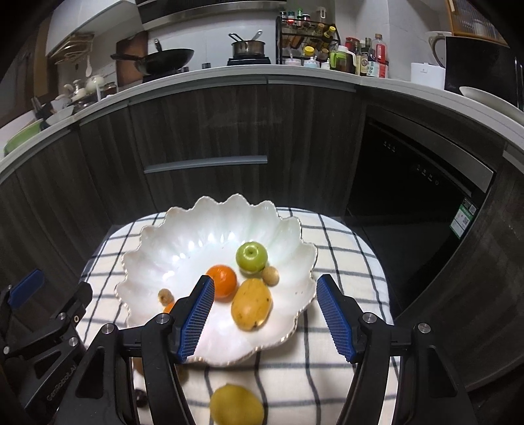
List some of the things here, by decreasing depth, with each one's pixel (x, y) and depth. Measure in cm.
- white scalloped bowl: [173, 255], 32.5 cm
- green apple: [252, 257], 28.4 cm
- small brown longan: [270, 275], 28.1 cm
- orange fruit: [224, 278], 25.9 cm
- small brown longan: [165, 297], 24.9 cm

